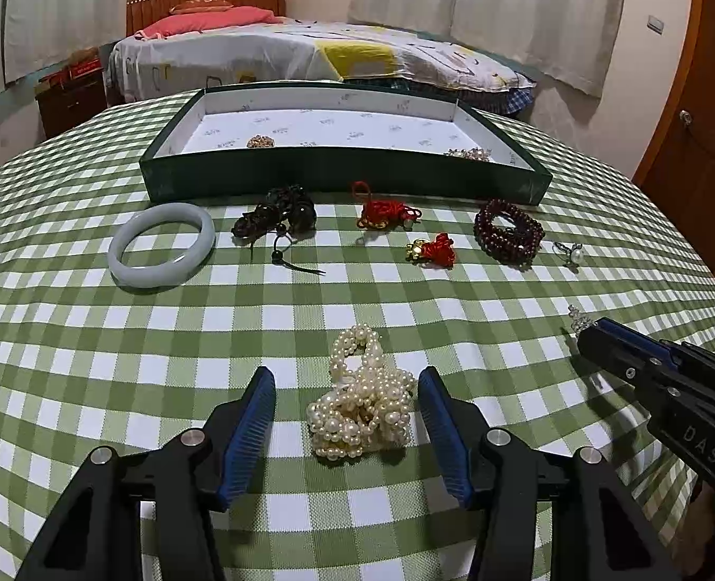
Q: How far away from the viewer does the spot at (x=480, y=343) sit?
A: 15.2 cm
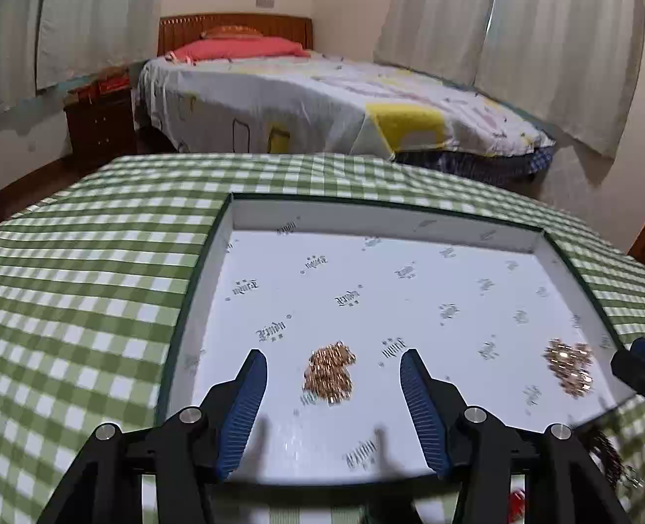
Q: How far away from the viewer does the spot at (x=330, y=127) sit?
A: 49.6 cm
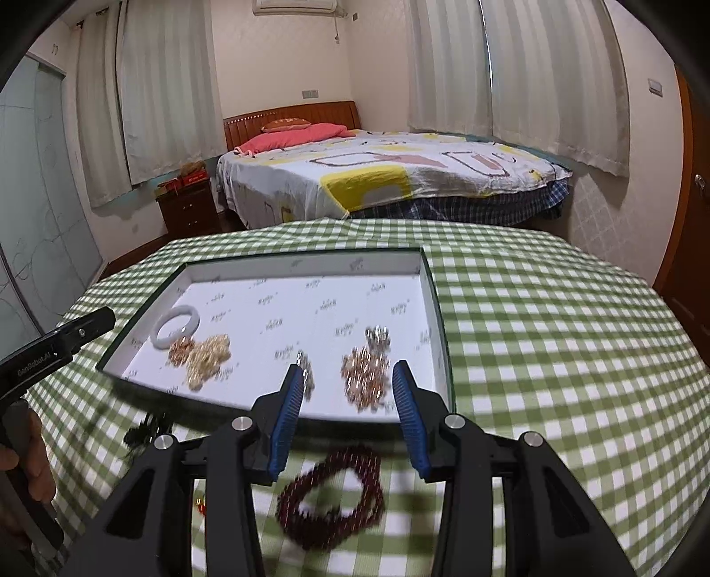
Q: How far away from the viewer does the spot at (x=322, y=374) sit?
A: 21.3 cm
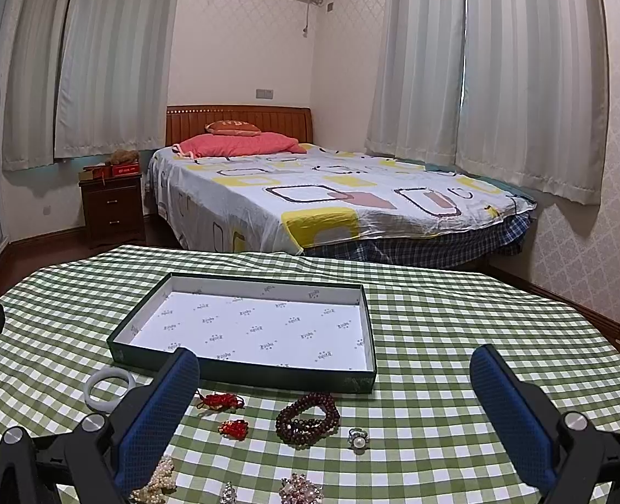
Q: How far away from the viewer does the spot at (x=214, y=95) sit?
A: 251.8 cm
